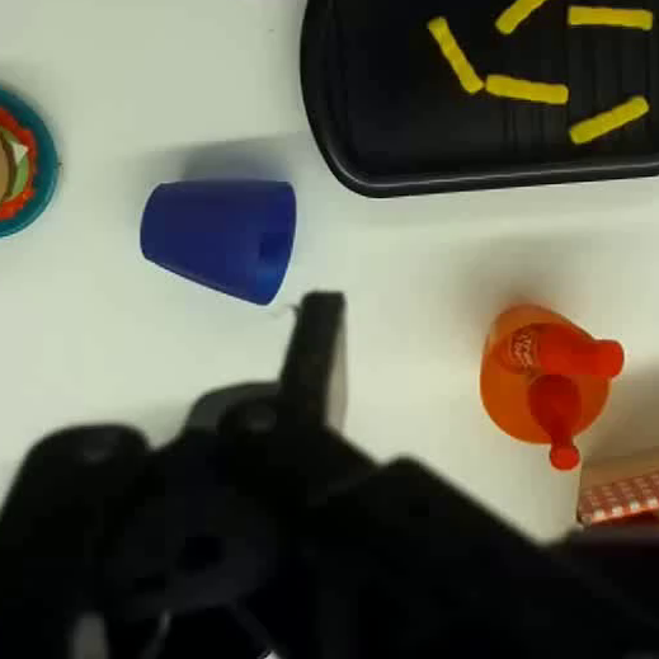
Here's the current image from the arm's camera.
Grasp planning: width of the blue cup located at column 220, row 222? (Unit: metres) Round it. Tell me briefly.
About 0.07 metres across.
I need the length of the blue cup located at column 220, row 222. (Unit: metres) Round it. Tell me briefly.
0.09 metres.
